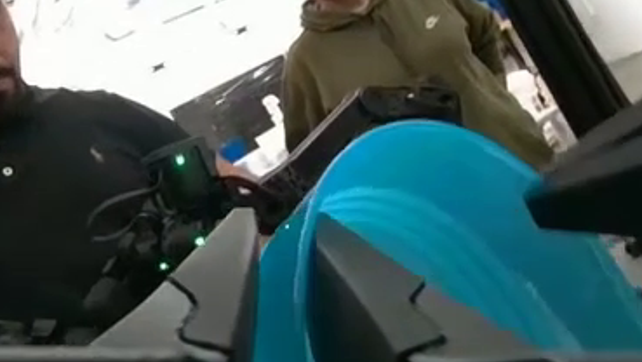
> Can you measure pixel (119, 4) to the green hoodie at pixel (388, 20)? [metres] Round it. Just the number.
3.3
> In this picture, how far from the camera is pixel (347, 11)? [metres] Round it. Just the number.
1.3
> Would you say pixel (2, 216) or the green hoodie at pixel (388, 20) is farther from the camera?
green hoodie at pixel (388, 20)
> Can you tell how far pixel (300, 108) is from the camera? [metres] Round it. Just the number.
1.5
